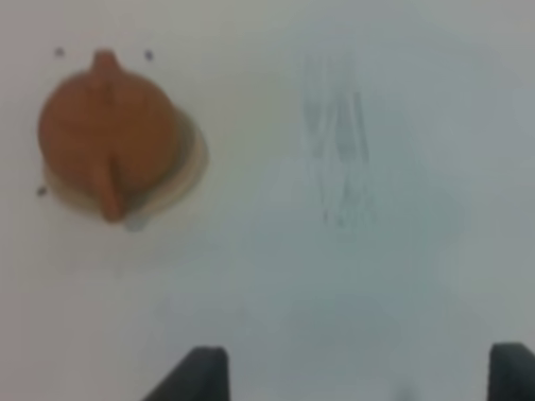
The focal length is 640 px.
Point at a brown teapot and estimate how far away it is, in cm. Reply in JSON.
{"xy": [107, 127], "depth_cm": 40.1}
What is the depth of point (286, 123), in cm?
49.0
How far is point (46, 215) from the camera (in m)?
0.433
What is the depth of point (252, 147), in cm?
47.5
